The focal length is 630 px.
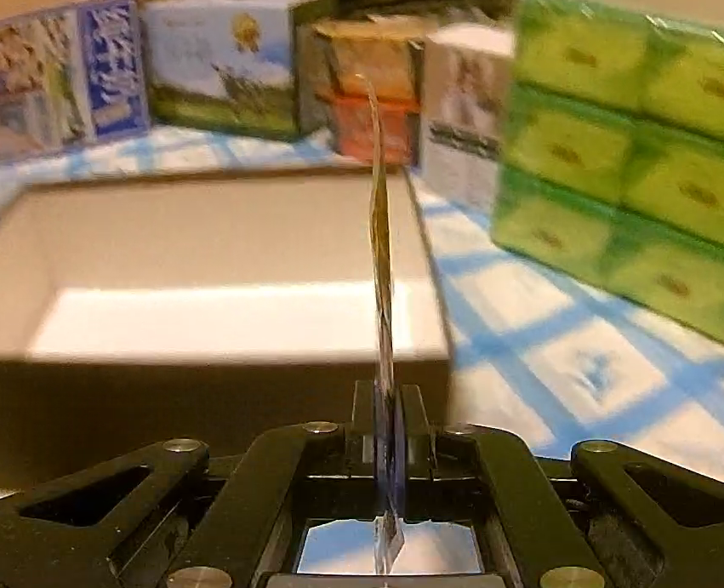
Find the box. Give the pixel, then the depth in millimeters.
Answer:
(183,408), 320 millimeters

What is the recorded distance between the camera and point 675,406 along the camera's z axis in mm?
418

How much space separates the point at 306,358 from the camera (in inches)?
12.08

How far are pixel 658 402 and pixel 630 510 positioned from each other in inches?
15.72

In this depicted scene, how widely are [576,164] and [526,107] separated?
0.232ft

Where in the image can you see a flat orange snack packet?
(380, 246)

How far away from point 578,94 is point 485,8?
0.987 meters

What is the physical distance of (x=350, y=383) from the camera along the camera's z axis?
31.4 cm

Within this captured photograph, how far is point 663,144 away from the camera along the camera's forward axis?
18.21 inches

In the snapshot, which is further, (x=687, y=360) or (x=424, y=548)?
(x=687, y=360)

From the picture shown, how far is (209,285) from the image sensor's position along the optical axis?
1.855ft

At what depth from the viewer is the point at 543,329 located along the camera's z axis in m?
0.505

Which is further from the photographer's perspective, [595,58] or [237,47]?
[237,47]

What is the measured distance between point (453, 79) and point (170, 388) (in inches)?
18.34

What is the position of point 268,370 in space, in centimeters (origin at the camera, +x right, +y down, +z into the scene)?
(-4.6, 3.8, 30.8)

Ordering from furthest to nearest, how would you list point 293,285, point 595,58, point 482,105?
point 482,105
point 293,285
point 595,58

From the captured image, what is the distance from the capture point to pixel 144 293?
567mm

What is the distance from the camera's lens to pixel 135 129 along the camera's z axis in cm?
93.6

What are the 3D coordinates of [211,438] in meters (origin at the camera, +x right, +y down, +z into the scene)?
(-0.082, 0.079, 0.333)
